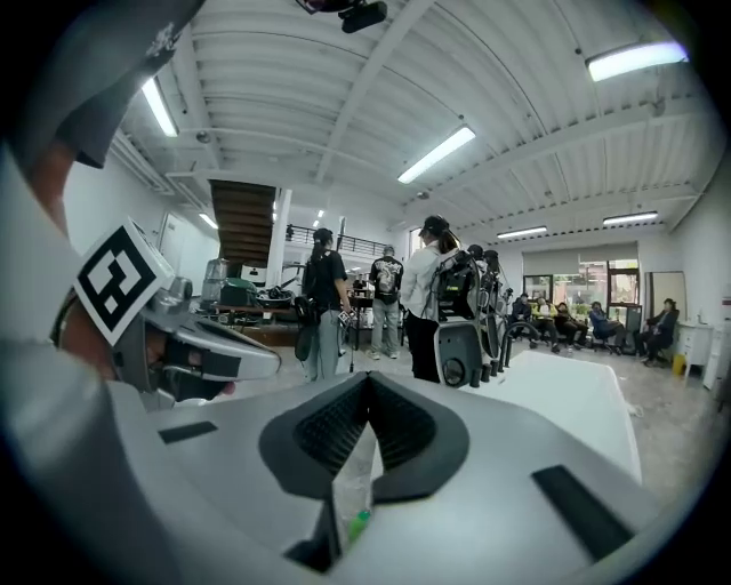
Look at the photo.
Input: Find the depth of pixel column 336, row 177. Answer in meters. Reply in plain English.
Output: In camera coordinates, pixel column 336, row 177 has a depth of 2.795 m.
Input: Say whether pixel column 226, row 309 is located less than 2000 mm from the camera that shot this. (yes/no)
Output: yes
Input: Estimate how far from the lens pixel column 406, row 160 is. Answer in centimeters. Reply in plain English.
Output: The camera sees pixel column 406, row 160 at a depth of 221.3 cm.
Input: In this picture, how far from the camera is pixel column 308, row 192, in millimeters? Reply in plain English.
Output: From the lens, pixel column 308, row 192 is about 2846 mm away.
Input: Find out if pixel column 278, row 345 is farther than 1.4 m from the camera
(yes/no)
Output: yes
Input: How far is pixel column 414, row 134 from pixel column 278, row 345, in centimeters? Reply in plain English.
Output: A string stretched from pixel column 414, row 134 to pixel column 278, row 345 would measure 366.5 cm.
